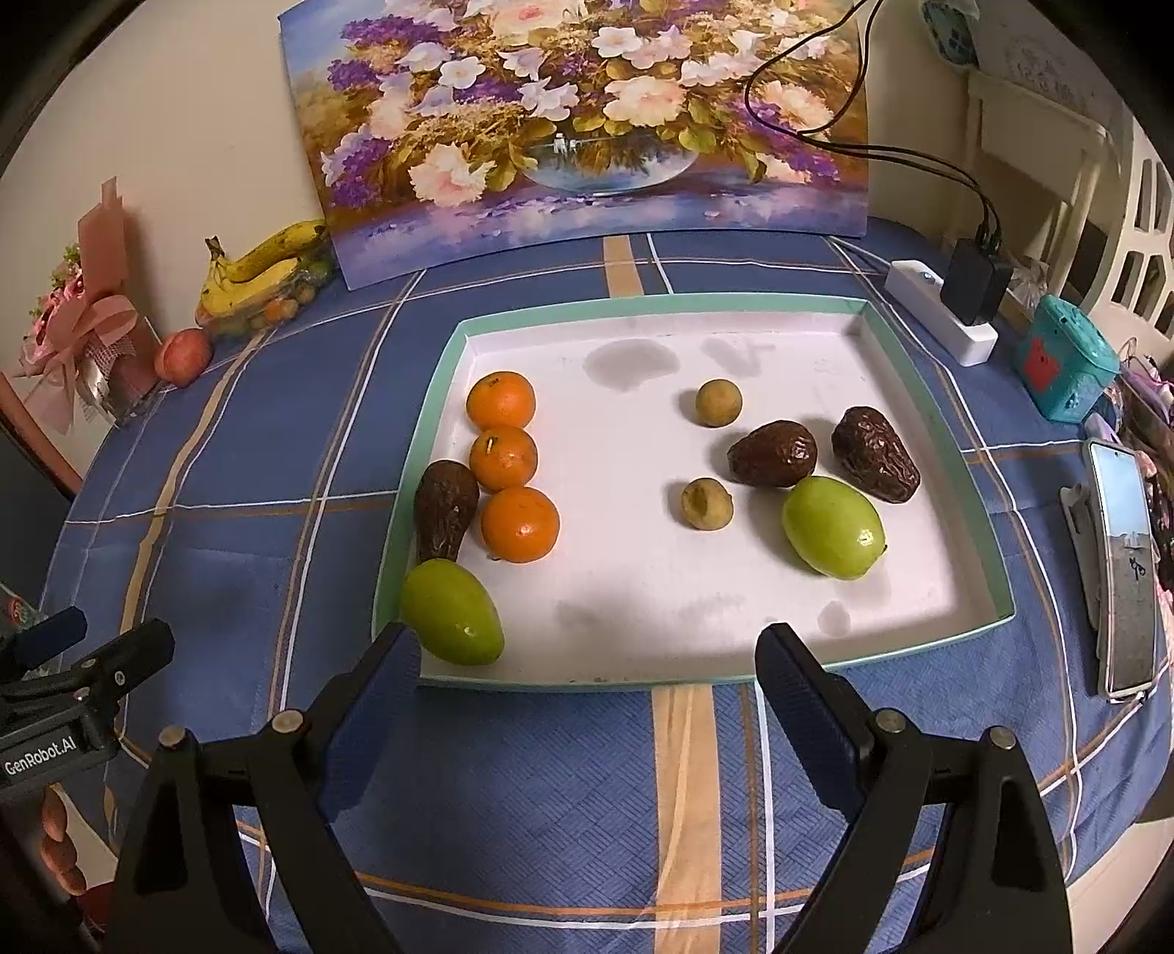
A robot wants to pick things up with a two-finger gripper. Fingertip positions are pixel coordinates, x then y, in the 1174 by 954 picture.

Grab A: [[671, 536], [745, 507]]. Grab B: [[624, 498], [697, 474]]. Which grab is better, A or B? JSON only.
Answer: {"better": "A", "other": "slips"}

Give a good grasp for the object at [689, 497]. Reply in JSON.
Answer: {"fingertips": [[658, 506], [753, 524]]}

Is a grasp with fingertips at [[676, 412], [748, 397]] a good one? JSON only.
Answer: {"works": true}

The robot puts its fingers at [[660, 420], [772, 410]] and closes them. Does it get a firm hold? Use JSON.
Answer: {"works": true}

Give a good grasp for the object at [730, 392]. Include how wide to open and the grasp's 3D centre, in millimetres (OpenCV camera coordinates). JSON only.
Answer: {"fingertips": [[671, 423], [759, 401]], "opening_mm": 55, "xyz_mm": [73, -51, 240]}

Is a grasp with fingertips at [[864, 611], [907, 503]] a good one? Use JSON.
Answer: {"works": false, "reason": "slips"}

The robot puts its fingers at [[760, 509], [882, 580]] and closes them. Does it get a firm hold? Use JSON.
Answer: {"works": true}

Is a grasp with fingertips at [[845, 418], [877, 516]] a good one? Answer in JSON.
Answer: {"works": true}

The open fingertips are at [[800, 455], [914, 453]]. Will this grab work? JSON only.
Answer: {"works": false, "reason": "blocked"}

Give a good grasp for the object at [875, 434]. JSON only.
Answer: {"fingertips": [[816, 421], [929, 512]]}

